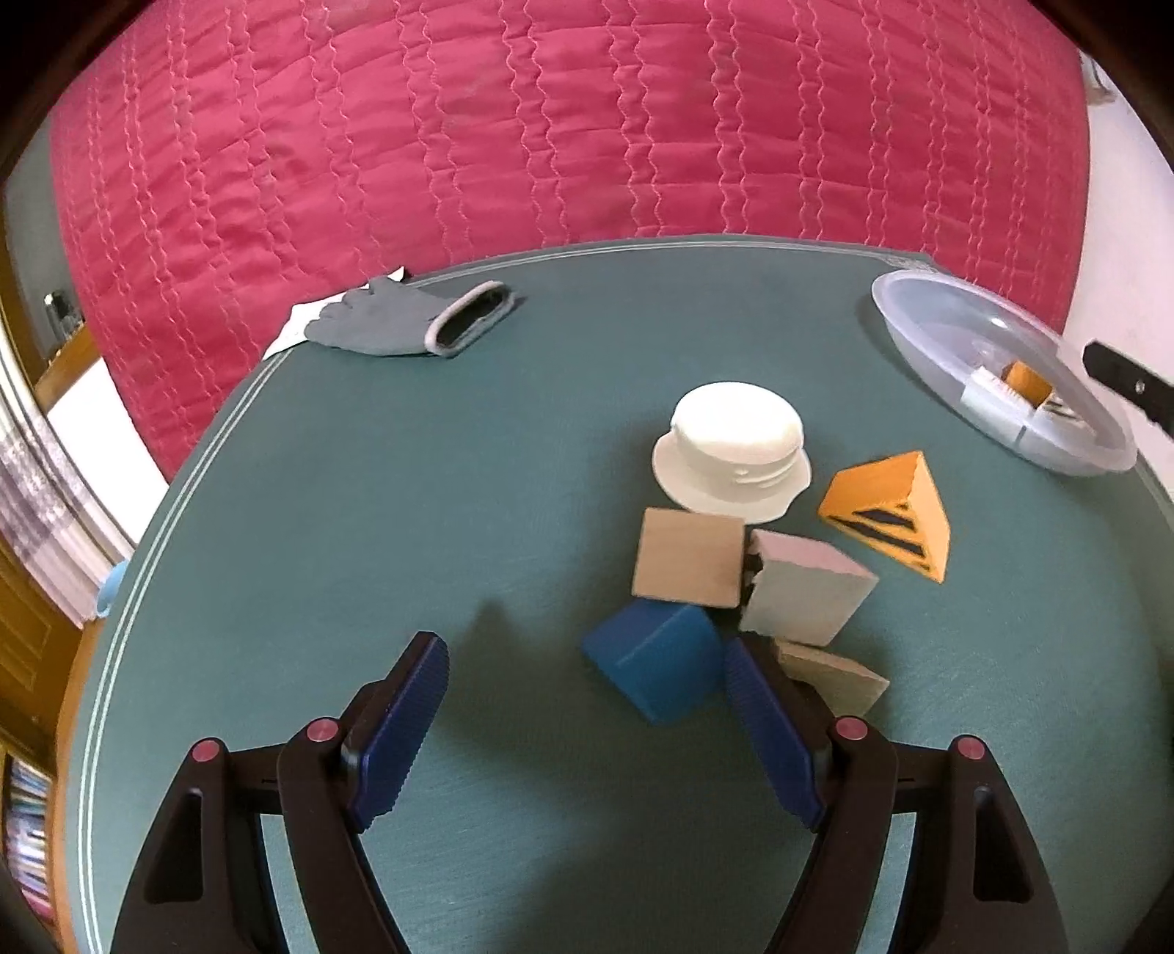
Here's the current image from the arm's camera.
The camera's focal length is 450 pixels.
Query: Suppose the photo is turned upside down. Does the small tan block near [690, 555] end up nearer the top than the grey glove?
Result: Yes
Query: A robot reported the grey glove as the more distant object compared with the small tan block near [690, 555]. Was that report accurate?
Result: Yes
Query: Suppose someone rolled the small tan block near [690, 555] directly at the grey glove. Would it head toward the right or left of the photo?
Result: Left
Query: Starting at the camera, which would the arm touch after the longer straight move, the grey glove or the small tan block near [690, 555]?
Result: The grey glove
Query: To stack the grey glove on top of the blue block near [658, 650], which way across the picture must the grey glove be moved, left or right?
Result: Right
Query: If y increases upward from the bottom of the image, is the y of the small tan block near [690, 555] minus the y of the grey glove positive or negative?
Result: Negative
